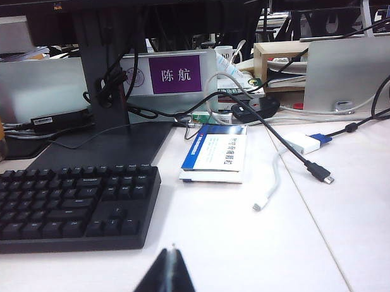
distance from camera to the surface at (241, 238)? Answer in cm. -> The surface at (241, 238) sits about 33.4 cm away.
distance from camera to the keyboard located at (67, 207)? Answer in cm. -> The keyboard located at (67, 207) sits about 36.4 cm away.
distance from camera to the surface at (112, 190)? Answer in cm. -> The surface at (112, 190) sits about 38.2 cm away.
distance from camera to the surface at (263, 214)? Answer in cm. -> The surface at (263, 214) sits about 36.7 cm away.
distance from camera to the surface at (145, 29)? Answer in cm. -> The surface at (145, 29) sits about 70.0 cm away.
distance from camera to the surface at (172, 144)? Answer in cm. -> The surface at (172, 144) sits about 58.6 cm away.
